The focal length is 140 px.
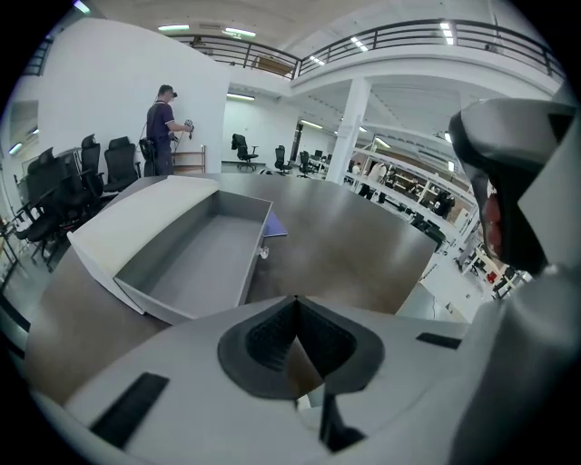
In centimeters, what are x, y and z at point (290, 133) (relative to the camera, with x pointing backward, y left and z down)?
(-479.9, 3.2, -381.3)

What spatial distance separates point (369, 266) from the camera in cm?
26.0

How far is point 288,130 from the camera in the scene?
4676 mm

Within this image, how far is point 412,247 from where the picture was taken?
0.367m

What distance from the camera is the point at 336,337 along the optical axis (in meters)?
0.060

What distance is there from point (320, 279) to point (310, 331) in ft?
0.461

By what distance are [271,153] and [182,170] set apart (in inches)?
153.62

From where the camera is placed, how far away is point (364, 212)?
53.9cm

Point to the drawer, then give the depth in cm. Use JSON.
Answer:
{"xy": [190, 258], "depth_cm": 17.9}

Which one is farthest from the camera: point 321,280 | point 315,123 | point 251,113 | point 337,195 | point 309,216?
point 315,123

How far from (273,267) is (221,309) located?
0.338ft

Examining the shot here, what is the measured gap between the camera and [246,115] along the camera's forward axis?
3.773m

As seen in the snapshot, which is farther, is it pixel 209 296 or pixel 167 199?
pixel 167 199

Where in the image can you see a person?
(163,128)

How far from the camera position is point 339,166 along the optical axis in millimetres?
2213

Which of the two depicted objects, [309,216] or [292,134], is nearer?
[309,216]

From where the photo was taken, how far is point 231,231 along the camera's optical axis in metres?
0.255

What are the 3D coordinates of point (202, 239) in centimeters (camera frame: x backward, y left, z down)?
(-21.7, 15.7, 1.7)

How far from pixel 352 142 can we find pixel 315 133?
13.223 ft
